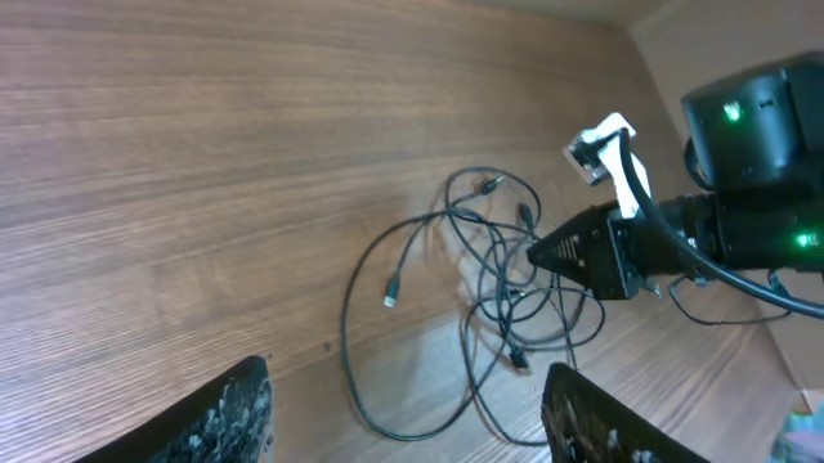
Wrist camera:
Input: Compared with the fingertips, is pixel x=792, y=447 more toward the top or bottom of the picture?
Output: Bottom
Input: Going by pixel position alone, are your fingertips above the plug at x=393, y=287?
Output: No
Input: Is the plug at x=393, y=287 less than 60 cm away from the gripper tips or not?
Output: Yes
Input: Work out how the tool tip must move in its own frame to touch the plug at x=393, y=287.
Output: Left by 1.7 cm; down by 13.9 cm; forward by 24.7 cm
